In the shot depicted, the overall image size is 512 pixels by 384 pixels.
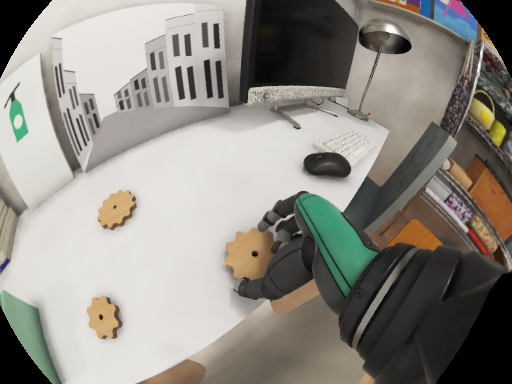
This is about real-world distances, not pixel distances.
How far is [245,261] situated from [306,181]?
0.196 m

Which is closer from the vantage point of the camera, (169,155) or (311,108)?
(169,155)

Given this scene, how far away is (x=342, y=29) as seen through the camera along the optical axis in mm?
371

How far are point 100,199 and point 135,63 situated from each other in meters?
0.327

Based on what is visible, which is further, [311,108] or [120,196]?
[311,108]

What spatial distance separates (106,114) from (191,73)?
10.01 inches

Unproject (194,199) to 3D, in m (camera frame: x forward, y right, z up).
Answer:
(0.257, -0.098, -0.012)

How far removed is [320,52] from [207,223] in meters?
0.602

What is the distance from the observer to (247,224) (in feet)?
0.766

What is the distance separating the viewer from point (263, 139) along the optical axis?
16.14 inches

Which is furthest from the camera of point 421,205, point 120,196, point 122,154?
point 421,205

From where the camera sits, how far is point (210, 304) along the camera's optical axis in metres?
0.153

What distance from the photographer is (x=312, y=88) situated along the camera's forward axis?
0.483 m

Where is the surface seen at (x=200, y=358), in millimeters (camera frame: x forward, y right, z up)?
(262, -141, -424)

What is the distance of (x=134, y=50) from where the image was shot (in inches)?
8.88

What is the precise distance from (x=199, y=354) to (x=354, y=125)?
973 mm

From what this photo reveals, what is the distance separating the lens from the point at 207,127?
44.2cm

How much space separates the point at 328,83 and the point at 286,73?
0.964ft

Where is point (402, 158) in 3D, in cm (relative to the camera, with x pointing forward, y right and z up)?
(104.6, 126.1, 28.8)

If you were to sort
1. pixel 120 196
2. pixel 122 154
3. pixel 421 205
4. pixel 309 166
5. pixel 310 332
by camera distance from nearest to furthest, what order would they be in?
pixel 310 332 < pixel 120 196 < pixel 309 166 < pixel 122 154 < pixel 421 205

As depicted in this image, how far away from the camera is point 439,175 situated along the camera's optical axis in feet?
2.132

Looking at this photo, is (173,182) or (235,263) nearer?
(235,263)

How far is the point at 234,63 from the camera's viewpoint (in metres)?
0.476
